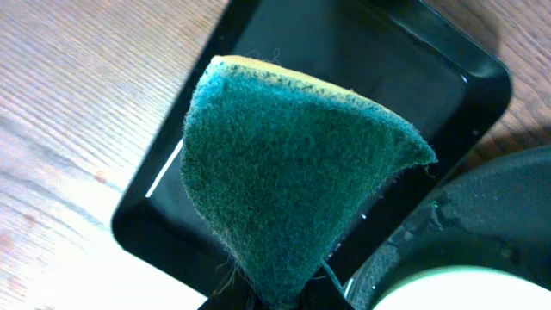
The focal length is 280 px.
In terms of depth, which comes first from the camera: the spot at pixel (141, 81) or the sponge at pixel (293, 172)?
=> the sponge at pixel (293, 172)
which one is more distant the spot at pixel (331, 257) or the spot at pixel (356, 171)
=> the spot at pixel (331, 257)
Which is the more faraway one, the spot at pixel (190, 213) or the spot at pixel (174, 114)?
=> the spot at pixel (190, 213)
